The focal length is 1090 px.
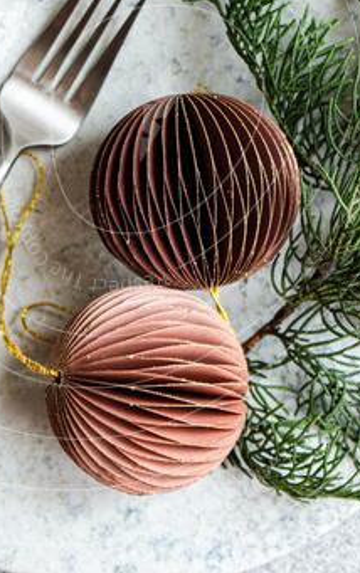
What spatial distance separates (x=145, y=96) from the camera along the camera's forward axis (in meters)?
0.37

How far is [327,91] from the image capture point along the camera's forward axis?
362mm

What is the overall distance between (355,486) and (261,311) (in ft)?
0.22

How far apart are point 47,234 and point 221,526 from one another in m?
0.12

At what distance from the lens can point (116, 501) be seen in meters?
0.39

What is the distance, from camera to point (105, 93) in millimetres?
370

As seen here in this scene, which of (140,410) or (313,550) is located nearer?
(140,410)

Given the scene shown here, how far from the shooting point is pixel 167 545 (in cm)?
39

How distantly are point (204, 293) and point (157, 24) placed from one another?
0.31 ft

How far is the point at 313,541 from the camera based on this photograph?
420mm

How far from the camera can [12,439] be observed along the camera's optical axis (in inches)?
14.9

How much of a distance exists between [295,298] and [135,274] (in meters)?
0.05

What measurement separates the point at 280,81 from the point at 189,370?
102 millimetres

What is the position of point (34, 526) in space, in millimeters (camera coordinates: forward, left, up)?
(384, 50, -81)

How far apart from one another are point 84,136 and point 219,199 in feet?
0.20

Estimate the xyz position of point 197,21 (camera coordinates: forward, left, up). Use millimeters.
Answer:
(372, -6, 92)

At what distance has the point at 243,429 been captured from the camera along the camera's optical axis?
37 cm

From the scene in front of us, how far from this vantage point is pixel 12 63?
36 centimetres

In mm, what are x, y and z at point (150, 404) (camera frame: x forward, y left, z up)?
(334, 9, -35)
